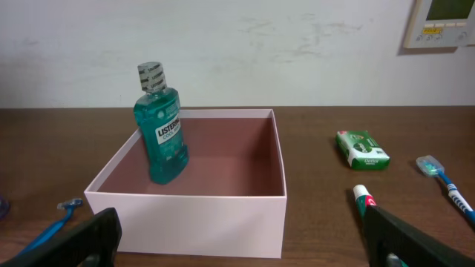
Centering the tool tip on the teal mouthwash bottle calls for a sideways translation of 102 mm to the left.
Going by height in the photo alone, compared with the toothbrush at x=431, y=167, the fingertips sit lower.
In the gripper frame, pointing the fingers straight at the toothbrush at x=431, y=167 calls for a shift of 299 mm to the right and 129 mm down.
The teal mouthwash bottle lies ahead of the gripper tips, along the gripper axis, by 226 mm.
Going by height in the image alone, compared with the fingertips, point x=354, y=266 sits lower.
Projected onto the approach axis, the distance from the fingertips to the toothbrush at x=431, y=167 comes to 241 mm.
